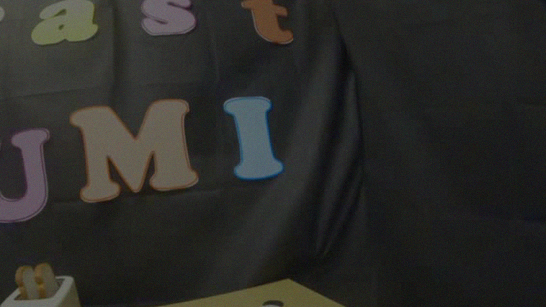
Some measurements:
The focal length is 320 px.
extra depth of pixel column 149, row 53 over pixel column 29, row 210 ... 9.0 in
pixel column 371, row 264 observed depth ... 38.9 in
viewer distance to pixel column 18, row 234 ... 25.0 in
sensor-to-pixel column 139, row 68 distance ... 34.2 in
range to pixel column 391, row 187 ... 38.7 in
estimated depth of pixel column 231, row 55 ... 39.6 in
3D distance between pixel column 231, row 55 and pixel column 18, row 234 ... 35.9 in
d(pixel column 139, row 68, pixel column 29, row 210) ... 22.9 in
